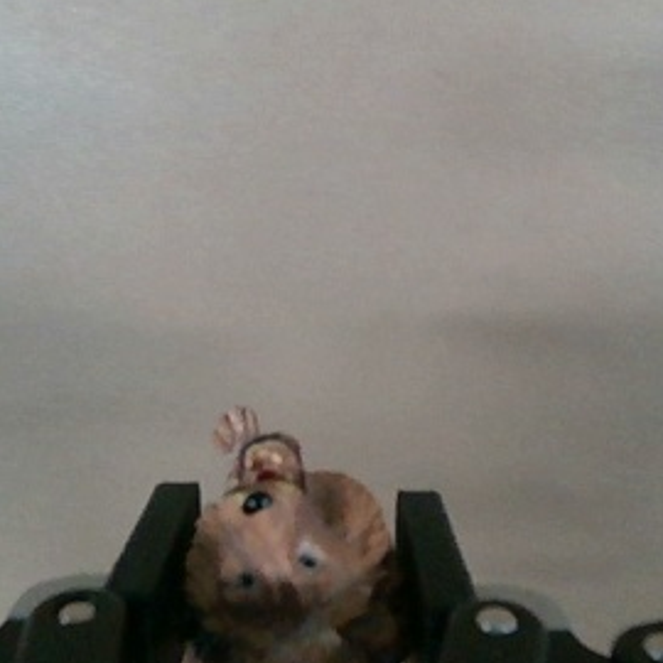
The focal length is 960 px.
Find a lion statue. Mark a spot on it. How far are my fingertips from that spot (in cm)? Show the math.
Where the fingertips would meet: at (299, 579), depth: about 16.4 cm
Lion statue: at (283, 580), depth: about 12.3 cm
Ahead = object depth - fingertip depth = 12.3 - 16.4 = -4.1 cm
Right of the fingertips: about 0.1 cm
Down from the fingertips: about -1.5 cm
Total distance = sqrt(ahead^2 + right^2 + down^2) = sqrt((-4.1)^2 + 0.1^2 + (-1.5)^2) = 4.4 cm
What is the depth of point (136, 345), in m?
0.299
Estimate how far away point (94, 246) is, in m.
0.295
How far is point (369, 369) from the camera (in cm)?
29.7
